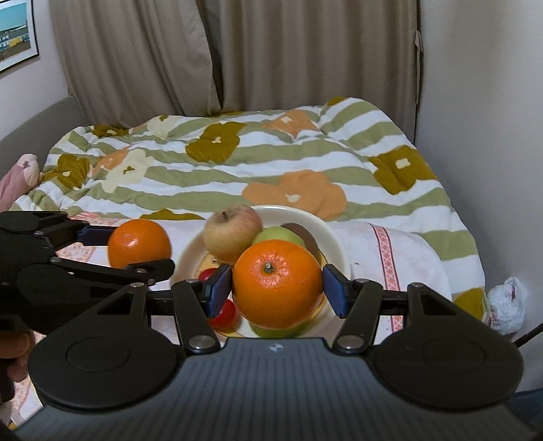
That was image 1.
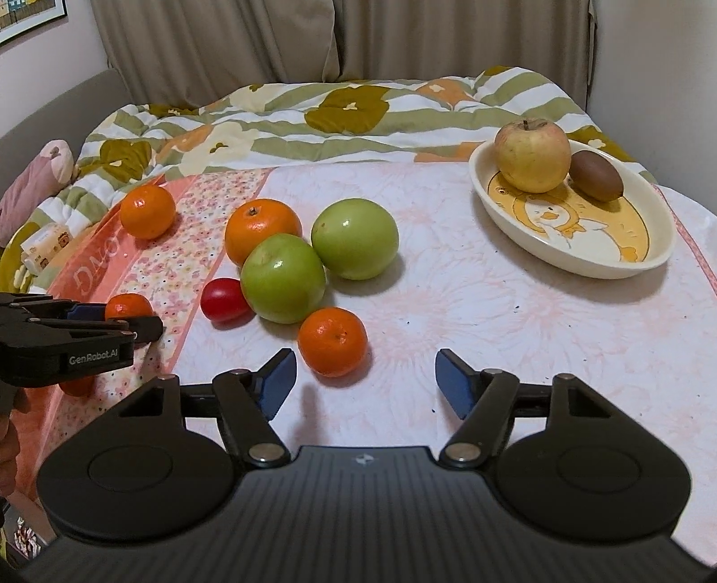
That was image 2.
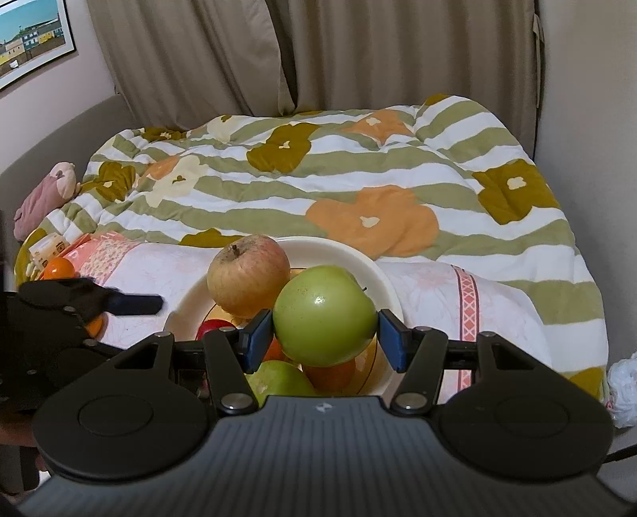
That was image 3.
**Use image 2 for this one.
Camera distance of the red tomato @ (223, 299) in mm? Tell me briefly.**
Approximately 207 millimeters.

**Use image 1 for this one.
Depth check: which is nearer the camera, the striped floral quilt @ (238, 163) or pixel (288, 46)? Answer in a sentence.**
The striped floral quilt @ (238, 163) is nearer the lens.

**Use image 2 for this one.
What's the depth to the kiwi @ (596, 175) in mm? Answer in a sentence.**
I'd say 246 millimeters.

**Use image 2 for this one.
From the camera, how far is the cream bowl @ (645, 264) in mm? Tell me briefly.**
Close to 169 millimeters.

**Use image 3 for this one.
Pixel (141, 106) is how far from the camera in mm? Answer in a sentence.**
The depth is 1410 millimeters.

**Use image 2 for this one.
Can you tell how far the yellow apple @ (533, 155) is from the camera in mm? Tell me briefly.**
Estimated at 237 millimeters.

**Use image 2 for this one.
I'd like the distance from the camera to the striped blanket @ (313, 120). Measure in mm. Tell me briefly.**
894 millimeters.

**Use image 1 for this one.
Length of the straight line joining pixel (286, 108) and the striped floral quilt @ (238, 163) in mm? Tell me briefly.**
Just about 622 millimeters.

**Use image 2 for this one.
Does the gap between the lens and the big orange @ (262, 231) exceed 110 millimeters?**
yes

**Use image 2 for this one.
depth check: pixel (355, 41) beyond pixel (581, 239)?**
yes

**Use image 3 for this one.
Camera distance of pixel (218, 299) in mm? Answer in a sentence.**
The depth is 237 millimeters.

